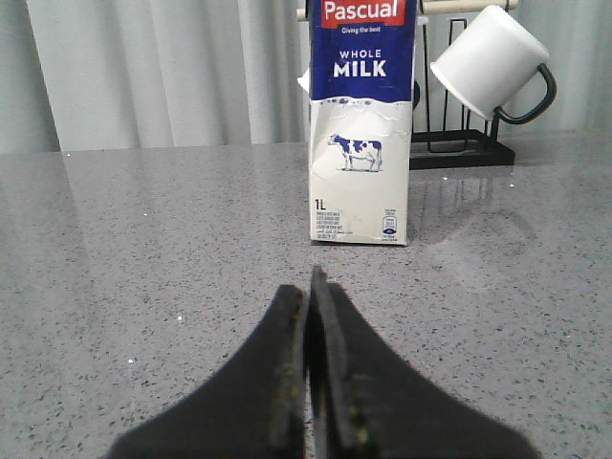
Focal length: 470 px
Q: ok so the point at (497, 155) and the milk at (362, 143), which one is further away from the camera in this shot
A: The point at (497, 155)
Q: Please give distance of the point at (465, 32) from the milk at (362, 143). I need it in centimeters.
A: 25.7 cm
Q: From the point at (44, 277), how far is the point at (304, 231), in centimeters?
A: 20.0 cm
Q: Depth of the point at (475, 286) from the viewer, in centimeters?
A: 30.9 cm
